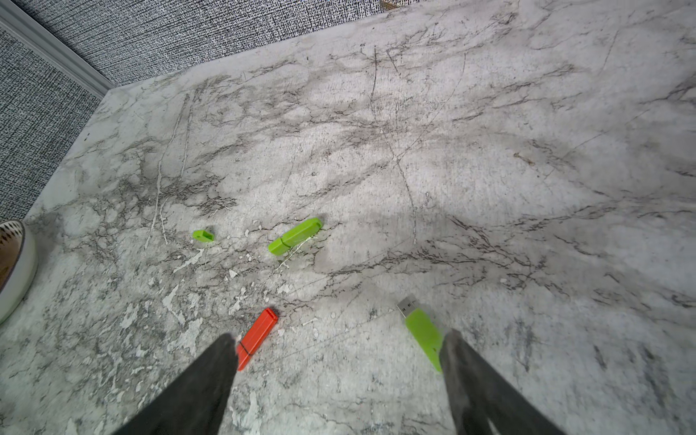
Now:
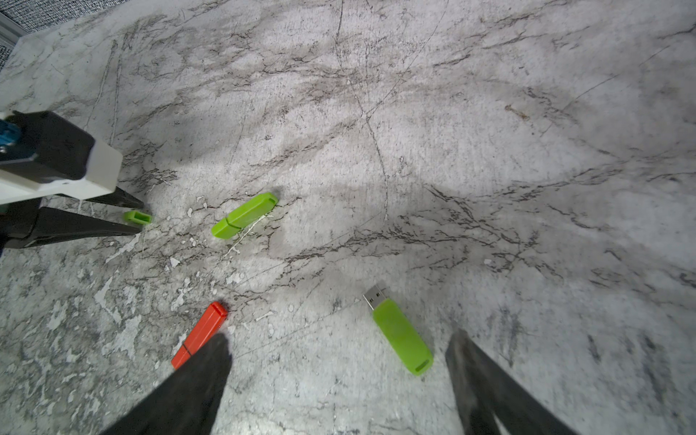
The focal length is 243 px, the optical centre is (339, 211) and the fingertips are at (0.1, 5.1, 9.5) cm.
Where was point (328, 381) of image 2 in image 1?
[366, 379]
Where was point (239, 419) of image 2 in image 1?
[287, 410]
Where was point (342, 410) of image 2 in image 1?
[378, 406]
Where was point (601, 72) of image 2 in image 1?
[593, 129]
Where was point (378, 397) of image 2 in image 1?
[410, 395]
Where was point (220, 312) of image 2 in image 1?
[273, 317]
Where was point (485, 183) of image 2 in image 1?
[499, 216]
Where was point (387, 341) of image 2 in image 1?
[418, 345]
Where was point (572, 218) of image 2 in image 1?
[575, 246]
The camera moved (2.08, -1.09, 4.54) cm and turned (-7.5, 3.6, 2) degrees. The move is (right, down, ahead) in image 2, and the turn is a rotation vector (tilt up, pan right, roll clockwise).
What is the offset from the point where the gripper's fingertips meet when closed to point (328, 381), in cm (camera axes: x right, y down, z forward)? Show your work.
Same point in image 1: (366, 379)
Lens distortion: small
Without the rotation = (366, 379) rotated by (7.5, -3.6, -2) degrees = (354, 334)
Shift in y = 334 − 381 = -47 px
Pixels from centre = 334 − 211 = 123 px
Depth = (focal length × move down − pixels from centre × move ahead) / shift = (243 × (-1.09) − 123 × 4.54) / (-47) = (-264.87 − 558.42) / (-47) = -823.29 / (-47) = 17.5 cm
Right of the camera ≈ -0.8 cm
Down from the camera ≈ 11.4 cm
Offset = (right, down, depth) − fingertips = (-0.8, 11.4, 17.5) − (0.1, 5.1, 9.5) = (-0.9, 6.3, 8.0) cm
If I closed now, would that point be between the fingertips? no
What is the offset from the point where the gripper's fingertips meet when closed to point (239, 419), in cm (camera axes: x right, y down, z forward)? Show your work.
Same point in image 1: (287, 410)
Lens distortion: small
Without the rotation = (287, 410) rotated by (7.5, -3.6, -2) degrees = (282, 366)
Shift in y = 366 − 419 = -53 px
Pixels from centre = 366 − 211 = 155 px
Depth = (focal length × move down − pixels from centre × move ahead) / shift = (243 × (-1.09) − 155 × 4.54) / (-53) = (-264.87 − 703.7) / (-53) = -968.57 / (-53) = 18.3 cm
Right of the camera ≈ -7.6 cm
Down from the camera ≈ 14.6 cm
Offset = (right, down, depth) − fingertips = (-7.6, 14.6, 18.3) − (0.1, 5.1, 9.5) = (-7.7, 9.5, 8.8) cm
If I closed now, would that point be between the fingertips? no
